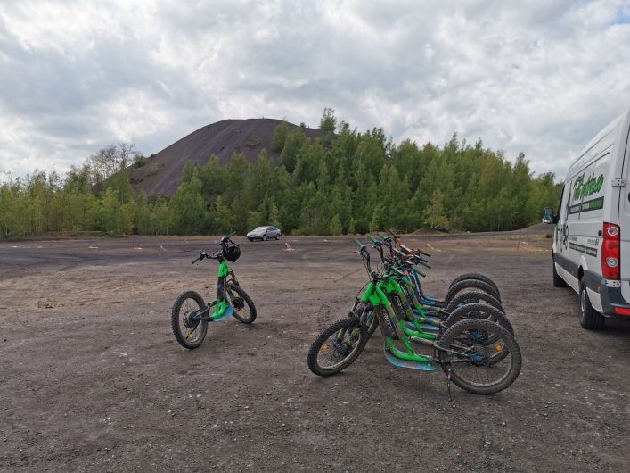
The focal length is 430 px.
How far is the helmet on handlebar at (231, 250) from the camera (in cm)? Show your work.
Endpoints: (232, 241), (232, 262)
True span ≈ 30.3 cm
Span in pixels = 262 - 241 = 21 px
Depth = focal length · true span / span in pixels = 430 · 30.3 / 21 = 620.4 cm
